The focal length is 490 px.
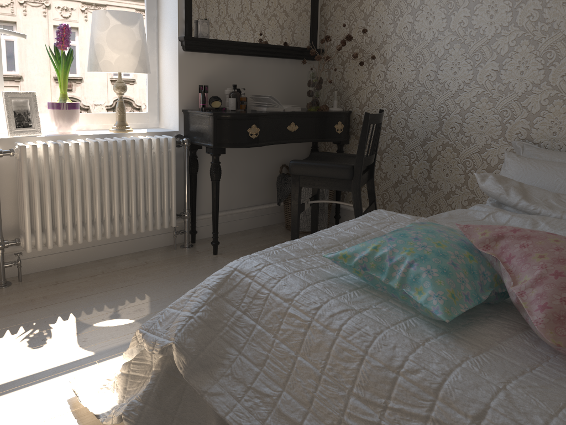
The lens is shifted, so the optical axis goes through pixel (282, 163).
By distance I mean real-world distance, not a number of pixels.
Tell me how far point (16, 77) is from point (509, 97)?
256cm

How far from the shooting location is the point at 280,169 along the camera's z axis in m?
3.39

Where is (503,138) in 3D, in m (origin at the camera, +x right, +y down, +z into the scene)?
(1.15, -0.13, 2.54)

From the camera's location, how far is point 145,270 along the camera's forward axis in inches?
101

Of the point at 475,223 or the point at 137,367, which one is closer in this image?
the point at 137,367

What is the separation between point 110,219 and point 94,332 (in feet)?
2.67

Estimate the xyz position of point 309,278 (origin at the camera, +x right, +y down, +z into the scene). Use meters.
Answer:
(0.07, 0.28, 1.21)

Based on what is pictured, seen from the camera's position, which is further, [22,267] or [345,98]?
[345,98]

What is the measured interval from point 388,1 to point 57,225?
7.52 feet

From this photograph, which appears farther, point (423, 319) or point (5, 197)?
point (5, 197)

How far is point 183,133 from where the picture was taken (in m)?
2.94

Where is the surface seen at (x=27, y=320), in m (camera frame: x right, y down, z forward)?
(-1.05, 0.64, 2.00)

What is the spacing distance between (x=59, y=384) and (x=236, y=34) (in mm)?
2184

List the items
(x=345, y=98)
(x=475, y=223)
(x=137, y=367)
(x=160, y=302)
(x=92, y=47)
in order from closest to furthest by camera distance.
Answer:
(x=137, y=367) → (x=475, y=223) → (x=160, y=302) → (x=92, y=47) → (x=345, y=98)

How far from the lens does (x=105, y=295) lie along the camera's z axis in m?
2.25

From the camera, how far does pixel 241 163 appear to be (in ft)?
10.7

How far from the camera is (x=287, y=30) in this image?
3.33 m

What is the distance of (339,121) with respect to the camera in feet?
10.4

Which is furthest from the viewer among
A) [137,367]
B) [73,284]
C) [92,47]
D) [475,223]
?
[92,47]

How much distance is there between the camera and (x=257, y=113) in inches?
108

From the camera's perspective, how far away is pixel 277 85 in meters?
3.35

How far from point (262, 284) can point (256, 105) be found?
6.42ft

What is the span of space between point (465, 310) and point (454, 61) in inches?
80.2
